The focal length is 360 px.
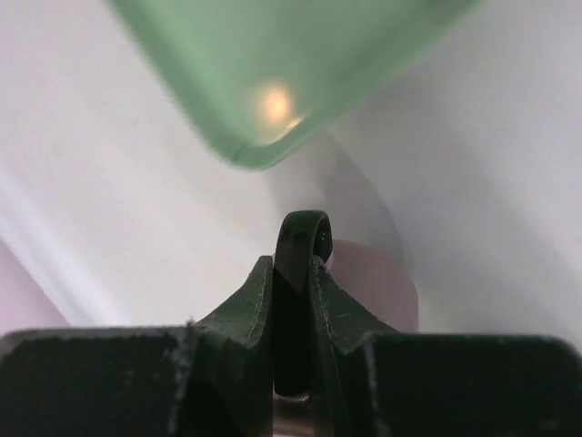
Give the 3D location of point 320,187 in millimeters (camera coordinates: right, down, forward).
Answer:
(15, -21, 217)

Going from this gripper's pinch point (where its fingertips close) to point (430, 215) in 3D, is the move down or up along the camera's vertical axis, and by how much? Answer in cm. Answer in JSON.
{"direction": "up", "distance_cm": 2.0}

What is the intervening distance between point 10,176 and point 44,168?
0.152m

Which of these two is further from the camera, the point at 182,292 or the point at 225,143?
the point at 182,292

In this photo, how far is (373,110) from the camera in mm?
176

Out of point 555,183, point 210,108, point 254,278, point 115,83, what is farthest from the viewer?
point 115,83

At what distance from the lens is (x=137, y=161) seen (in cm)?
32.2

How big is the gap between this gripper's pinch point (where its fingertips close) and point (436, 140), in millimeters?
88

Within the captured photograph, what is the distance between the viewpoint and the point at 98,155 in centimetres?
35.8

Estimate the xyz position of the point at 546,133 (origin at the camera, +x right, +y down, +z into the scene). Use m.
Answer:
(0.100, -0.035, 0.140)

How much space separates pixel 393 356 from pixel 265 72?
0.193 m

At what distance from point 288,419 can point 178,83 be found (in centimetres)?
21.7

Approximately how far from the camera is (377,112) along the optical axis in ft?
0.575

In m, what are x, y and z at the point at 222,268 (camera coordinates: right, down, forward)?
(-0.067, 0.043, 0.327)

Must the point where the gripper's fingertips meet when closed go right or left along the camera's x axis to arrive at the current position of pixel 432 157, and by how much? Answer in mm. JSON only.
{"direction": "right", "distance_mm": 67}

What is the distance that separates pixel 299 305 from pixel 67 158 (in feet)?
1.328

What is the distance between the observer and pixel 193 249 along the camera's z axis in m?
0.341

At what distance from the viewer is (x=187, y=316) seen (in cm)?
42.3

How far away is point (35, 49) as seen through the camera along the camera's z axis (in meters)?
0.331

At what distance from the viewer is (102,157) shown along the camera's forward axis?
357mm

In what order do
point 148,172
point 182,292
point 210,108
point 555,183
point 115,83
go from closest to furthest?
point 555,183 → point 210,108 → point 115,83 → point 148,172 → point 182,292

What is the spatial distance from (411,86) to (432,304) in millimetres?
126

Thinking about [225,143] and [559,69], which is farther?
[225,143]

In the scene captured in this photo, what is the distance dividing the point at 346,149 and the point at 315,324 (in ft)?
0.426

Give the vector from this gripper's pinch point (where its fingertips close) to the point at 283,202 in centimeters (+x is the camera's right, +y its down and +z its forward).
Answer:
(-0.7, -2.9, 9.2)

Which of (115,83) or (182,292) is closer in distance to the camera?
(115,83)

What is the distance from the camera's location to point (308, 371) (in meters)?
0.107
